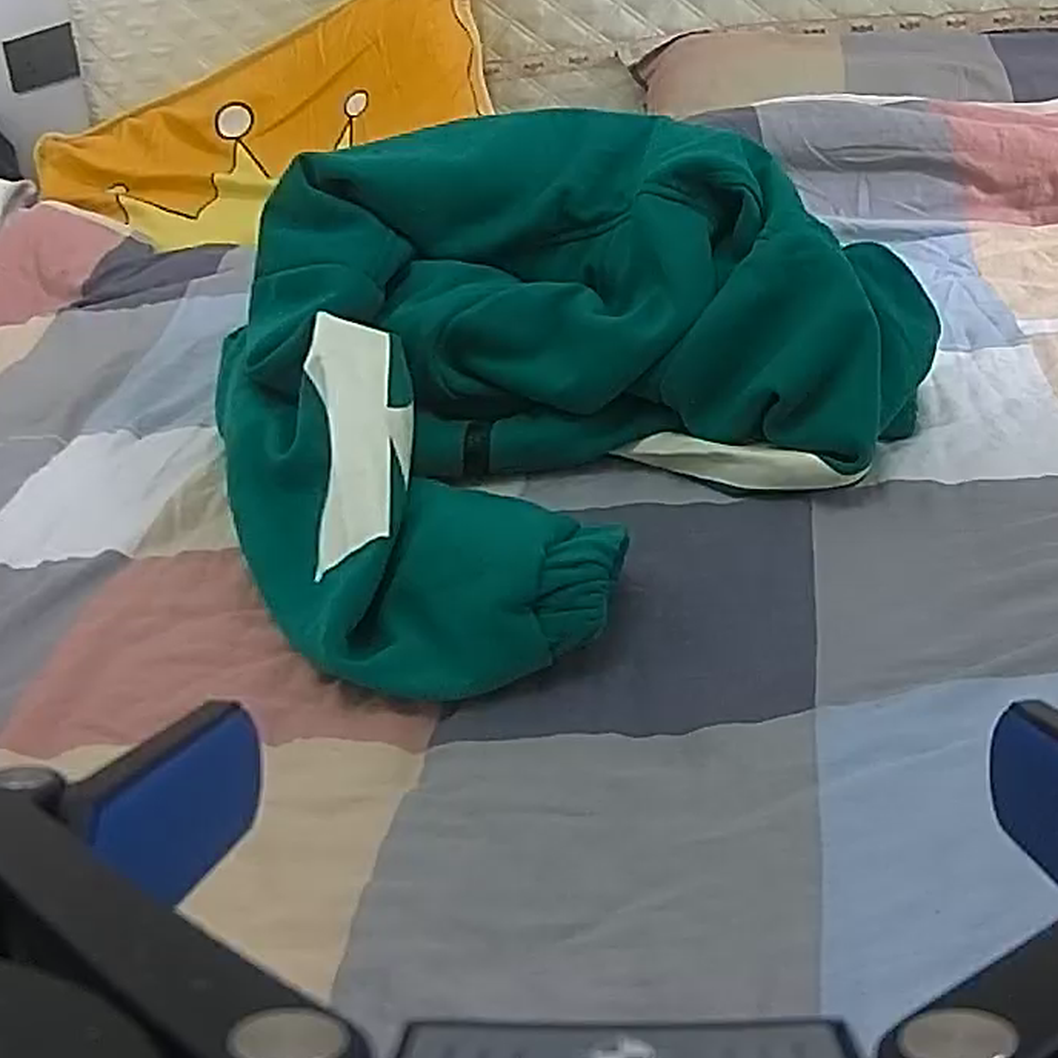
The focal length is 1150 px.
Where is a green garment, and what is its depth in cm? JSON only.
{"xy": [546, 348], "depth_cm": 67.2}
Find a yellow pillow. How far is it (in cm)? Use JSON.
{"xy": [288, 119], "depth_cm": 127.3}
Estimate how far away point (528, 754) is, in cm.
45.8
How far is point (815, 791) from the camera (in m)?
0.422
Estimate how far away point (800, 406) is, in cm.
60.2
